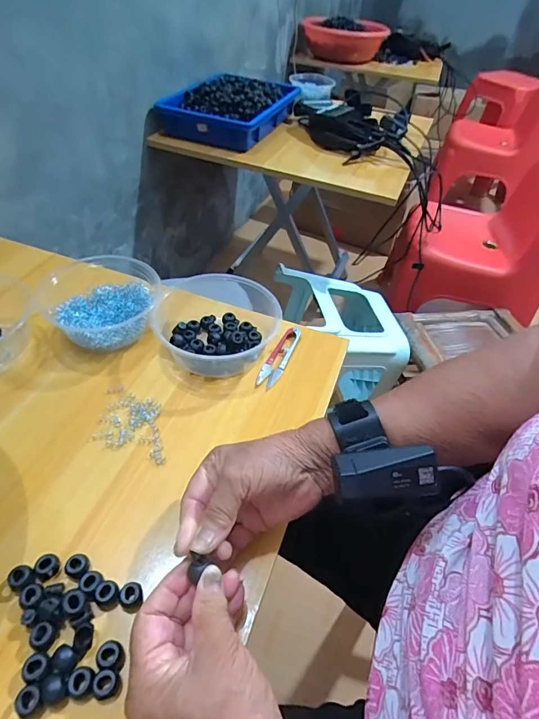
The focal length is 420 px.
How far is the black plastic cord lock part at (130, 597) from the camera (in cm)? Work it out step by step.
Edge pixels: (130, 582), (130, 613)
Real span ≈ 2.4 cm
Span in the image = 613 - 582 = 31 px
Distance from the camera = focal length · real span / span in the image = 420 · 2.4 / 31 = 32.5 cm
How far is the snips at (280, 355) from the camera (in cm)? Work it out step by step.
Edge pixels: (297, 328), (257, 387)
Real span ≈ 8.5 cm
Span in the image = √((297 - 257)² + (387 - 328)²) = 71 px
Distance from the camera = focal length · real span / span in the image = 420 · 8.5 / 71 = 50.3 cm
